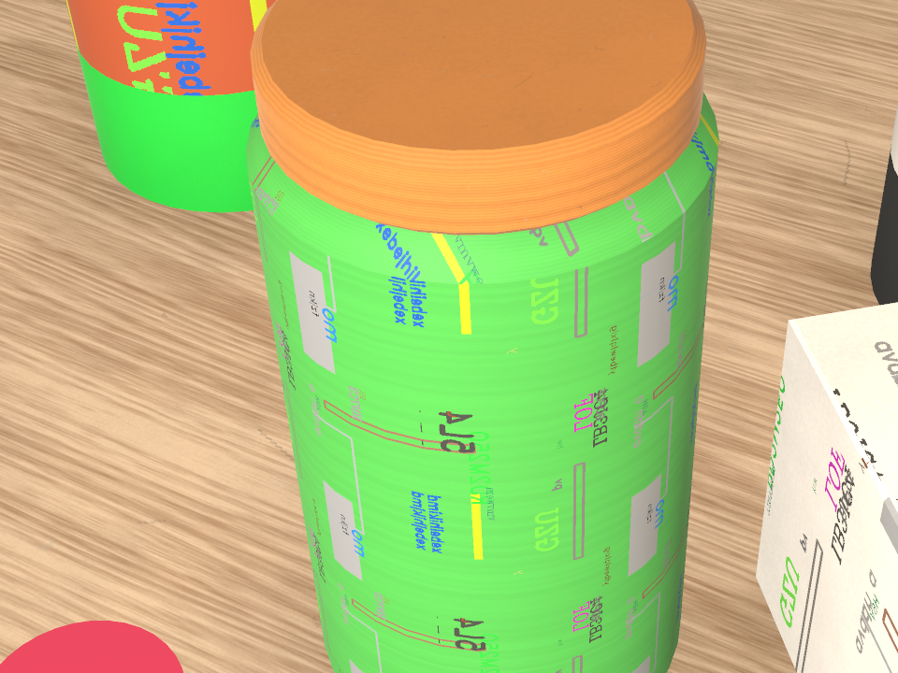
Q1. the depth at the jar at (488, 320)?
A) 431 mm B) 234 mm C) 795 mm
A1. B)

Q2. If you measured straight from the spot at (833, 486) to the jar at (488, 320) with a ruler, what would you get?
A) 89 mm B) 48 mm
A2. A)

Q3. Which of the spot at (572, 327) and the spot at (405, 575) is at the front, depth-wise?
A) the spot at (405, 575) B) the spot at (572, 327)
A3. B)

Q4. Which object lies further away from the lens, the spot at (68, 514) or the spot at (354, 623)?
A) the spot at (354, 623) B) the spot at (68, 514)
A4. B)

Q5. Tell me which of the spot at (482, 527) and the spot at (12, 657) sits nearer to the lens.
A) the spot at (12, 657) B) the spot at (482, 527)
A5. A)

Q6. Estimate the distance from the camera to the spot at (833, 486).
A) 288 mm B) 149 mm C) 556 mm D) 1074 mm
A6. A)

